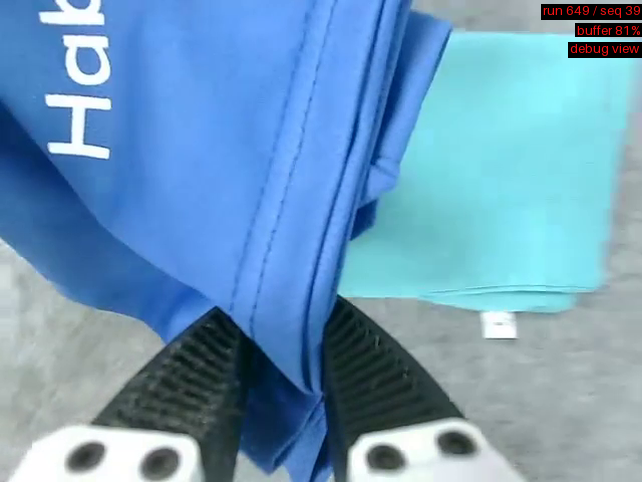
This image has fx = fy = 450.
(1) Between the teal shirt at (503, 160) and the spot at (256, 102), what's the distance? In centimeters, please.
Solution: 18.1
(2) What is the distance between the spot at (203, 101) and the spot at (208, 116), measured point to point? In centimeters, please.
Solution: 0.3
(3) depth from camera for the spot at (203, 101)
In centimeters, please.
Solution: 10.0
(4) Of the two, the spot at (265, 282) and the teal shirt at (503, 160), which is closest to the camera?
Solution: spot at (265, 282)
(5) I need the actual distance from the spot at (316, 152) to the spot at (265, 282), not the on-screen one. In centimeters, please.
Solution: 3.2
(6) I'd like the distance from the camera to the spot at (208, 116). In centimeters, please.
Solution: 10.1
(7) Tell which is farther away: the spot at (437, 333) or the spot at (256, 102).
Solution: spot at (437, 333)
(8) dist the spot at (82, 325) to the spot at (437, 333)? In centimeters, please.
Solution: 20.7
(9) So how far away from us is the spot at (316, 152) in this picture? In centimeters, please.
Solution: 9.4
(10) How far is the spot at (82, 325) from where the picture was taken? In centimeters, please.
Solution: 26.6
